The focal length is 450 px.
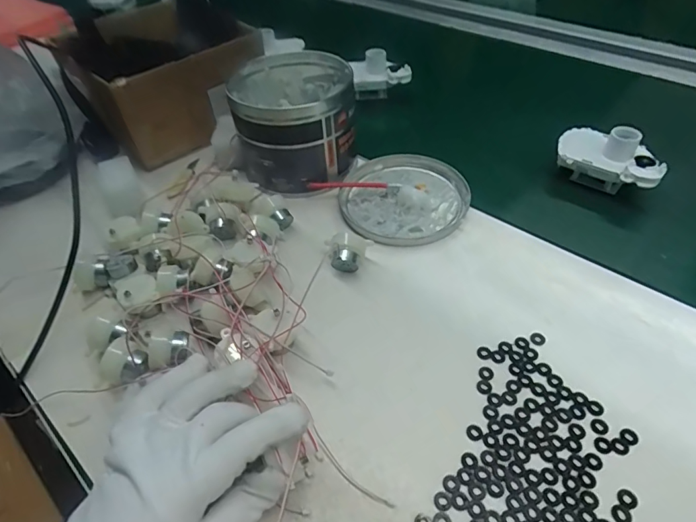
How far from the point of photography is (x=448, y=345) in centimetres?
34.7

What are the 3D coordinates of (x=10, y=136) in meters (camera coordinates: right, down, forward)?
(-0.338, -0.124, 0.449)

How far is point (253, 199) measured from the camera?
0.476 meters

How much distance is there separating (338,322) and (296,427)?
11.1 centimetres

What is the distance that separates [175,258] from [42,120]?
0.221m

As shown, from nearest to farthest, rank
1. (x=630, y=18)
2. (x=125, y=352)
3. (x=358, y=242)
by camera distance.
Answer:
(x=125, y=352), (x=358, y=242), (x=630, y=18)

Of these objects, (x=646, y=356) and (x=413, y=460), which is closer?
(x=413, y=460)

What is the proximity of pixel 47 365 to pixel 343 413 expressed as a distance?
232 millimetres

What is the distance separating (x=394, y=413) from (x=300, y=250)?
0.565 ft

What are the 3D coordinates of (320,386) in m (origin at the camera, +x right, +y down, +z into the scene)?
(-0.020, 0.091, 0.325)

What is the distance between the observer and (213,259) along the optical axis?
387mm

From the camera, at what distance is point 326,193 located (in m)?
0.478

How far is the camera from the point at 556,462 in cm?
28.3

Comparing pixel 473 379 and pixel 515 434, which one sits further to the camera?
pixel 473 379

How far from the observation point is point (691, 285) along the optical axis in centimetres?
38.3

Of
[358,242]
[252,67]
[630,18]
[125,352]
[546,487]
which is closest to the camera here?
[546,487]

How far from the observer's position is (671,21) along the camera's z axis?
1062 millimetres

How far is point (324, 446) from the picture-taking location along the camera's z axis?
0.295 meters

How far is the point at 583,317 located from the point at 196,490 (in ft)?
0.987

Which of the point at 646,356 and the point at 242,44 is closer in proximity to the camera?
the point at 646,356

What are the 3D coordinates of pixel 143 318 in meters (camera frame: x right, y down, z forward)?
(-0.170, 0.048, 0.371)

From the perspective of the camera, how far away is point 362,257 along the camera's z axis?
1.313ft

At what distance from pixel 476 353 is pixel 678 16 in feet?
3.867
